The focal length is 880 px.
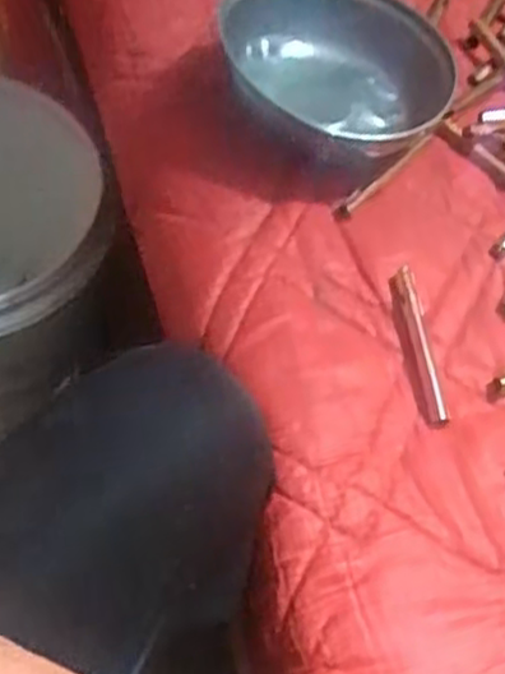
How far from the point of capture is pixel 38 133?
88.1 cm

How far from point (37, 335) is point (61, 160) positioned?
28.9 cm

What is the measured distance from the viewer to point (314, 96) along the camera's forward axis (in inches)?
21.69

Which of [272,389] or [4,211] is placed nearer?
[272,389]

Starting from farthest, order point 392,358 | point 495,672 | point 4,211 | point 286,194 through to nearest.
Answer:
point 4,211, point 286,194, point 392,358, point 495,672

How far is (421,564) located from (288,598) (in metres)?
0.06

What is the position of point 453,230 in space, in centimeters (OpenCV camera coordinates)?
(11.6, -6.1, 50.5)

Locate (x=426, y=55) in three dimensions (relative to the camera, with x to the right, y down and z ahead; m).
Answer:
(0.107, -0.172, 0.541)

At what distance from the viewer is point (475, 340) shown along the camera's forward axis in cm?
46.4

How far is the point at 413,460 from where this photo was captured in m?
0.42

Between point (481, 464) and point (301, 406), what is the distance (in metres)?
0.09

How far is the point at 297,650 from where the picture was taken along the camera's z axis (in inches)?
14.36

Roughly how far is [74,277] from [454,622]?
1.347 feet

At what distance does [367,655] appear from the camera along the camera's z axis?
1.179ft

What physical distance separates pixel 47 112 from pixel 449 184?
0.49m

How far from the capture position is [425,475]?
0.41 meters

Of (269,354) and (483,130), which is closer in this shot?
(269,354)

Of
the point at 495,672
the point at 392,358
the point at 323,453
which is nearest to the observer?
the point at 495,672

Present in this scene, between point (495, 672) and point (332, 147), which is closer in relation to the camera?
point (495, 672)

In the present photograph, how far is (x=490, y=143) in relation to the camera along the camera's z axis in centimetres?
53.3

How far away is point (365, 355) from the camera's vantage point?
451 mm

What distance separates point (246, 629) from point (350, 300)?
181 mm

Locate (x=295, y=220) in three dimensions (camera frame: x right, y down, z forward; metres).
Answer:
(0.024, -0.065, 0.490)
